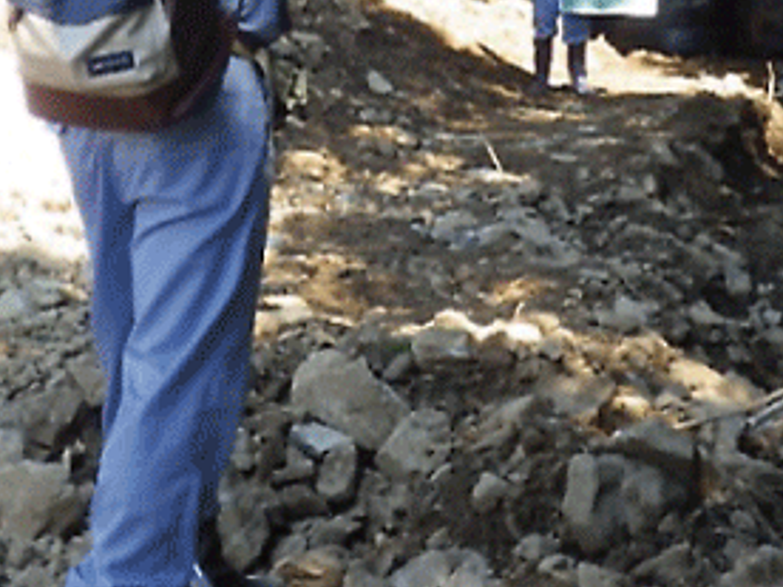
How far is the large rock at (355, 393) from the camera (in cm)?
481.6
